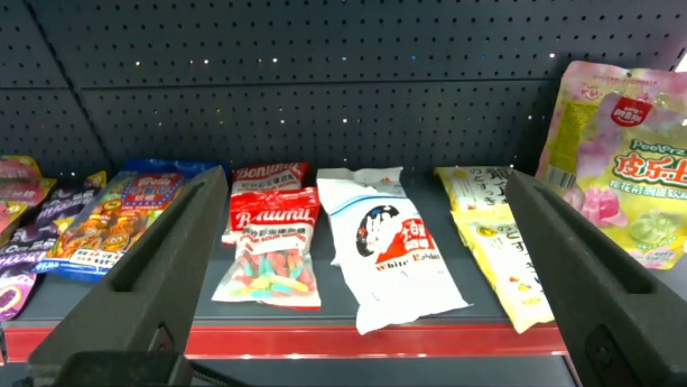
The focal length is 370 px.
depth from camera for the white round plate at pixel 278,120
I don't see the white round plate anywhere in the frame.
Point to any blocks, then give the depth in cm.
No blocks in view, so I can't say.
I'm trying to tell which is farther from the camera, the point at 442,183 or the point at 263,73.
My answer is the point at 442,183.
Point to a white candy bag, then give the depth in cm.
392,252, 46.1 cm
what depth is the can at pixel 263,292 at
There isn't a can in this view.
